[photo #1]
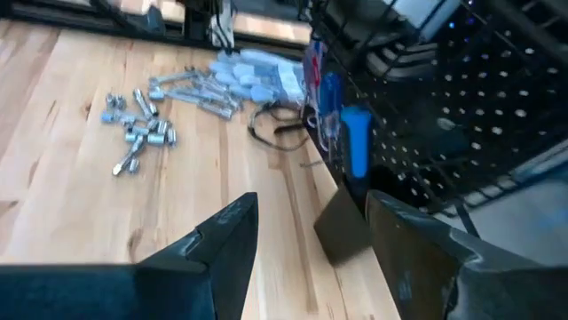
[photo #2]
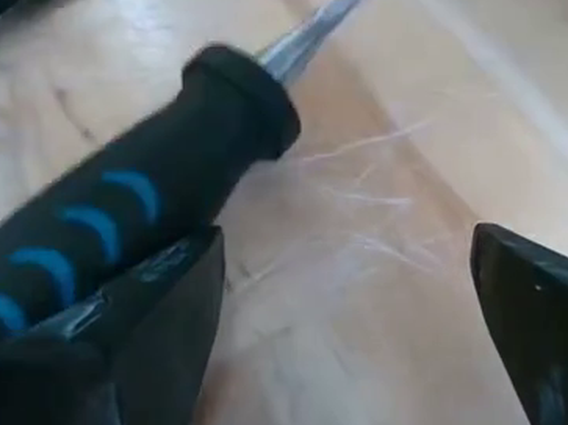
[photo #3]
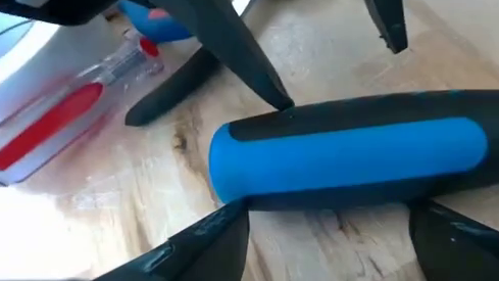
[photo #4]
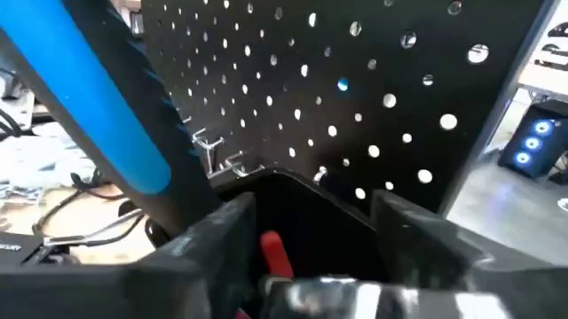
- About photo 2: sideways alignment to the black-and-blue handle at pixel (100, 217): Left: 2 in.
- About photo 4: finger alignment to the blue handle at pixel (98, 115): Left: 3 in, up: 1 in.
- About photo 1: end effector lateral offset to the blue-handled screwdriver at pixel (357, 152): Right: 3 in.
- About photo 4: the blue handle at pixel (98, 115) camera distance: 3 in.
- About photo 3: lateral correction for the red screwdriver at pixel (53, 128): Left: 5 in.
